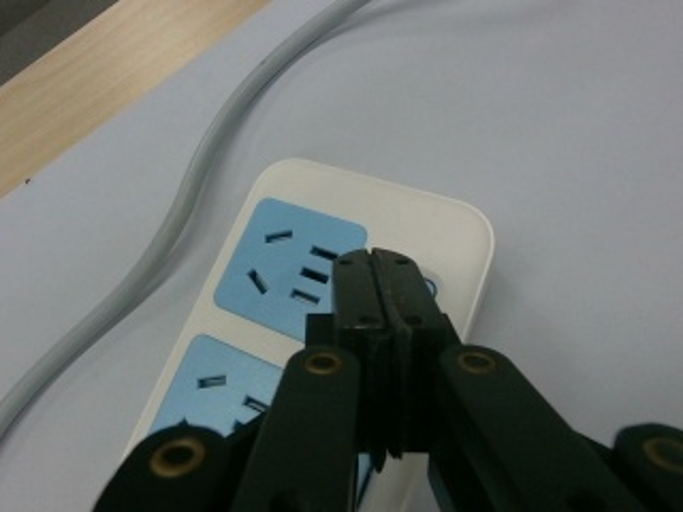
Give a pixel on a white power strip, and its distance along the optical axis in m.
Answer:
(436, 225), 0.121 m

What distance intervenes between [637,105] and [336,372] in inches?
5.68

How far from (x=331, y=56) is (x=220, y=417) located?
143mm

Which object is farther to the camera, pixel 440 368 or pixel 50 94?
pixel 50 94

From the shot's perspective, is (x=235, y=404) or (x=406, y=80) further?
(x=406, y=80)

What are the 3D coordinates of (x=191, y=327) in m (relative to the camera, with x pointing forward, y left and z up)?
(0.125, 0.041, -0.020)

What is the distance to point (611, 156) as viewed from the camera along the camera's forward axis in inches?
5.83

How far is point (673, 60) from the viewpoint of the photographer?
155mm

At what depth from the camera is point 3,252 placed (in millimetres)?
188

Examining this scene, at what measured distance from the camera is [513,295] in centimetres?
14.0

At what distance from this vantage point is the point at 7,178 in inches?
9.14

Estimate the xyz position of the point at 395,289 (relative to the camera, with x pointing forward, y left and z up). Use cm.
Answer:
(8.8, -1.0, -0.6)

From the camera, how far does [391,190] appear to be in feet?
0.417

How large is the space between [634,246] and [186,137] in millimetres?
165

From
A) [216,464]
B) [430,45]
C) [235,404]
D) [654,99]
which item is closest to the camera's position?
[216,464]

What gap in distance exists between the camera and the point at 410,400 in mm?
78

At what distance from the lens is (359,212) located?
0.416ft
